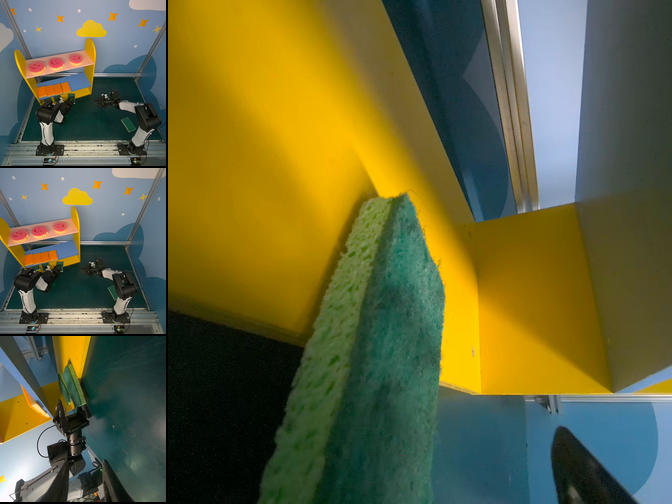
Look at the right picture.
The lateral move that lines the hand up with the green sponge seen at column 374, row 349 is 2.0 centimeters to the left.
In the wrist camera image, the vertical offset of the green sponge seen at column 374, row 349 from the gripper's pointing line is 3.0 centimeters up.
